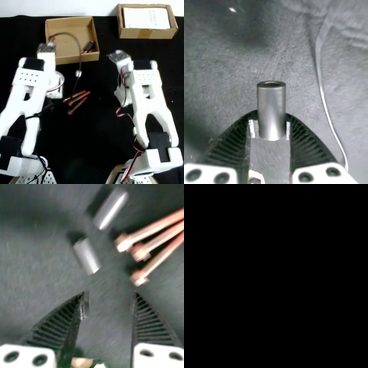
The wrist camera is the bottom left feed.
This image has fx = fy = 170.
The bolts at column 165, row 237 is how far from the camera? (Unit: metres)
0.162

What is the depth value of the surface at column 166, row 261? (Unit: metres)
0.181

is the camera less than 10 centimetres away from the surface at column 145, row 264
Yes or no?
No.

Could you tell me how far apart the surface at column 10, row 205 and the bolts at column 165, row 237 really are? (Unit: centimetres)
14.8

